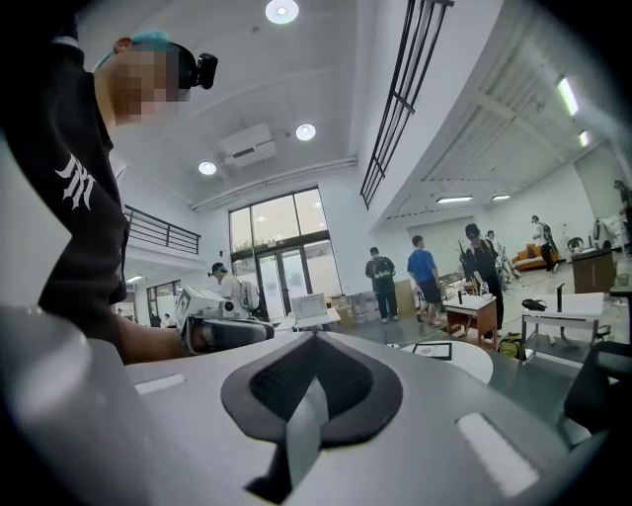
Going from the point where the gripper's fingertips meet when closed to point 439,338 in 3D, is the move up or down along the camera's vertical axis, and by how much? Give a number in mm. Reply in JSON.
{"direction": "down", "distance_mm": 1161}

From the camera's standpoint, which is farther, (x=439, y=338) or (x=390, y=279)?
(x=390, y=279)

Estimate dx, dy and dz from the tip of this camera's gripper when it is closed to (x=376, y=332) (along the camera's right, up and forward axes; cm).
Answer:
(106.9, -149.0, 239.7)

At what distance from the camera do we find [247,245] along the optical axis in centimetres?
446.7

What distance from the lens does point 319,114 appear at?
10.402 ft

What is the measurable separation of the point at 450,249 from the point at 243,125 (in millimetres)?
7183

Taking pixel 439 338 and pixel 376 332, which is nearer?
pixel 439 338

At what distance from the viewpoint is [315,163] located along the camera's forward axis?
456.6cm

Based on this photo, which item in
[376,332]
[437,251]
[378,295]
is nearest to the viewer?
[376,332]

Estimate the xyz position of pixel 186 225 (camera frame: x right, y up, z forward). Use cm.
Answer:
(-413.3, 74.7, 371.5)

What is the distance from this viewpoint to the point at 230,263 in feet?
13.90

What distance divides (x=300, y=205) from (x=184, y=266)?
3.96m

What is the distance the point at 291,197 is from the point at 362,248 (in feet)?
9.18

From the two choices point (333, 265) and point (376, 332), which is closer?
point (376, 332)

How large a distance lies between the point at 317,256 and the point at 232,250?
2747 millimetres

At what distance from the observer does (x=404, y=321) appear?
8.849 ft

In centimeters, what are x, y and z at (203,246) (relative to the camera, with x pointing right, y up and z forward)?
(-374.6, 11.0, 415.6)

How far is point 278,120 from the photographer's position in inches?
124.71

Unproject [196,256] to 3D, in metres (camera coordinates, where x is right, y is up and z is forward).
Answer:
(-3.739, -0.196, 3.787)

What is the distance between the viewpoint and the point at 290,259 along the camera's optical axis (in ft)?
14.37

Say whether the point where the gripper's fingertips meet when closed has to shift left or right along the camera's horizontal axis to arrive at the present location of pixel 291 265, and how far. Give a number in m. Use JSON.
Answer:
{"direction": "left", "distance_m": 0.814}

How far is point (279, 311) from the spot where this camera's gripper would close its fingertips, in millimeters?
4461

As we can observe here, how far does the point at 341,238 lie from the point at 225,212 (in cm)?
384.7

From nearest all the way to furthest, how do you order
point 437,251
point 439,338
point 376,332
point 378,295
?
point 439,338
point 376,332
point 378,295
point 437,251

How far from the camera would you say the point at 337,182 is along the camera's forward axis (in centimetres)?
446.6

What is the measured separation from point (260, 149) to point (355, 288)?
4.60m

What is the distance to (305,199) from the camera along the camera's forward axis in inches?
184.81
